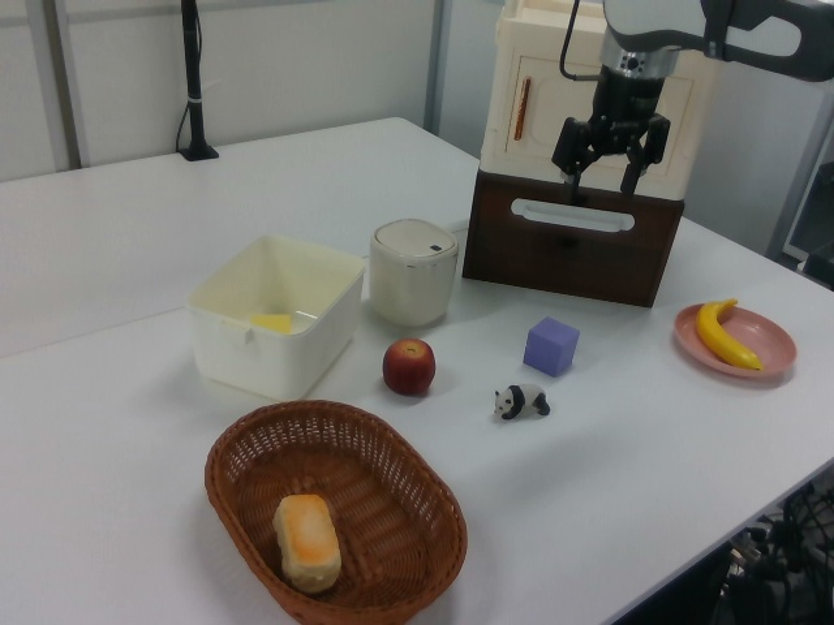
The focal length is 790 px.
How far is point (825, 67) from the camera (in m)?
0.631
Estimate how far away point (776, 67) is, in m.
0.662
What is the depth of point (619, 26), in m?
0.765
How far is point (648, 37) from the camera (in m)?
0.749
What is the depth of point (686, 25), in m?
0.712
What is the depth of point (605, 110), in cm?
93.3
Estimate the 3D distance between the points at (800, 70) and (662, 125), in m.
0.337
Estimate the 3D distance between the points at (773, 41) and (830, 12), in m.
0.046
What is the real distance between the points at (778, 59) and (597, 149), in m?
0.315
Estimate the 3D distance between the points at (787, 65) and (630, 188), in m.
0.383
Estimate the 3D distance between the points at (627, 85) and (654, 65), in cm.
3.6
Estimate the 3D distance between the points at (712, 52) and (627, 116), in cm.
22.3
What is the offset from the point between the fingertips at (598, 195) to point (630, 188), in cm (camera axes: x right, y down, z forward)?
4.2, -1.1, 0.7
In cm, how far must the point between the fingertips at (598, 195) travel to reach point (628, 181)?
4.6
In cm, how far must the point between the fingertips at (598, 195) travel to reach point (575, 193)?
4.9
